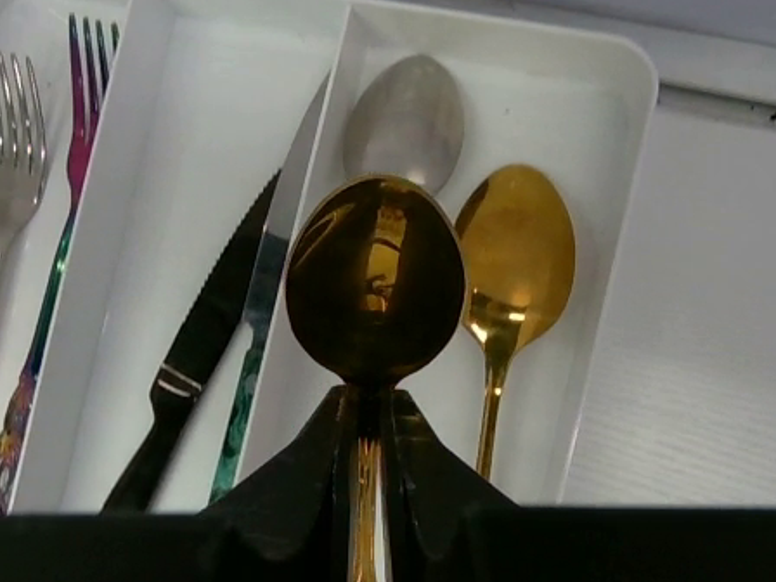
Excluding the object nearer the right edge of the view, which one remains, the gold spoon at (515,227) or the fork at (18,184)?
the fork
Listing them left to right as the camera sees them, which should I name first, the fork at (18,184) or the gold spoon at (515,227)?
the fork
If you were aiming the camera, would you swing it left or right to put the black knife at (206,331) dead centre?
left
